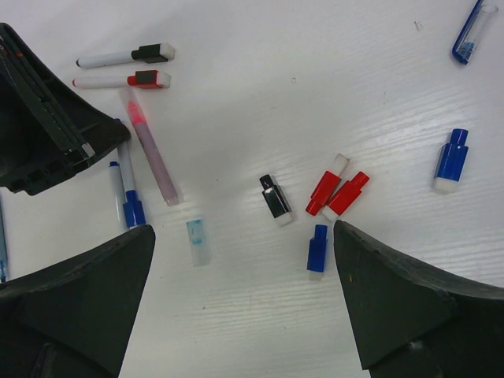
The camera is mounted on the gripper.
### The blue cap at (319, 242) sideways from the fingers: how far, in cm? Positive means right.
+5.3

### Suppose you drive the end effector forward by 7 cm. Would you still come up short of the blue cap at (319, 242)? Yes or no?
no

